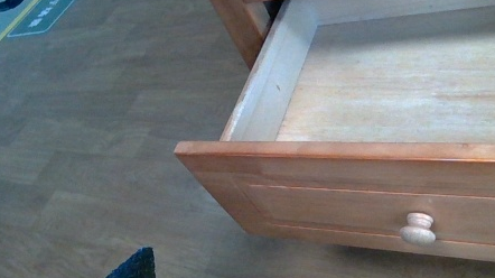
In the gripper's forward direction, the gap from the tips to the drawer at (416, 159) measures one hundred sixty-one millimetres.
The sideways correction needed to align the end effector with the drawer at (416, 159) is sixty-six millimetres to the right.
